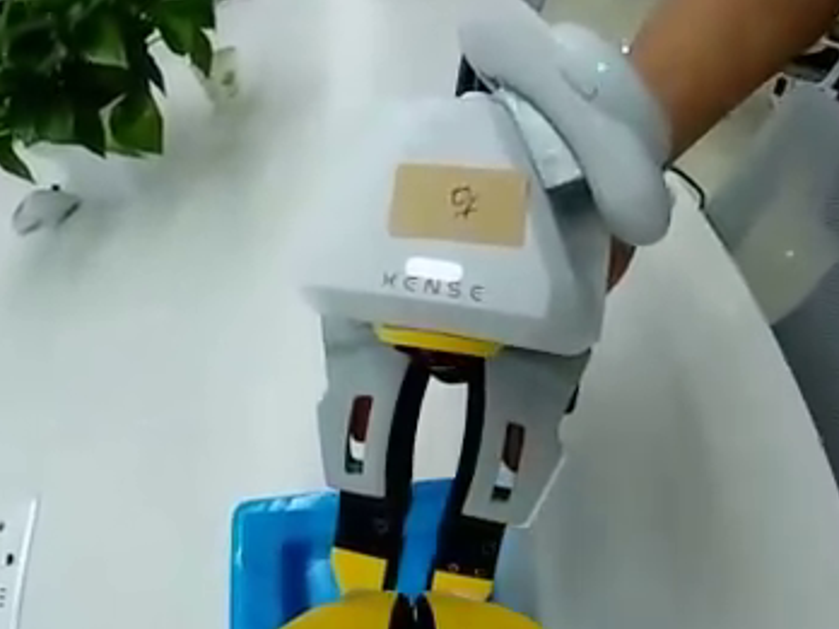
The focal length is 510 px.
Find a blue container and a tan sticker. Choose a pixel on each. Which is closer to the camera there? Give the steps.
Blue container: at (283, 536), depth ≈ 26.4 cm
Tan sticker: at (442, 203), depth ≈ 9.2 cm
Depths: 9.2 < 26.4
Closer to the camera: tan sticker
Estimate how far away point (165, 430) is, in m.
0.333
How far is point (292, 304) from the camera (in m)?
0.385
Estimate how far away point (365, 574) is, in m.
0.167
